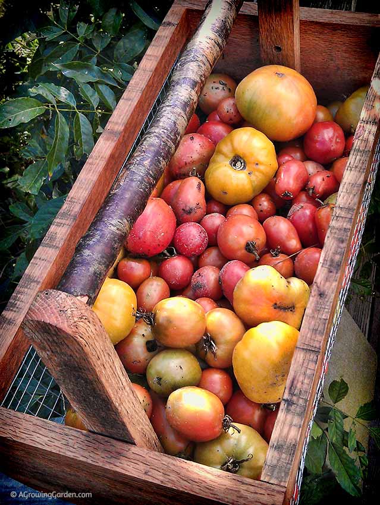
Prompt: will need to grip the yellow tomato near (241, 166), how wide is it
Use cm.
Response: 8.8

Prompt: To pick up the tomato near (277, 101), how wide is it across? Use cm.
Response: 9.1

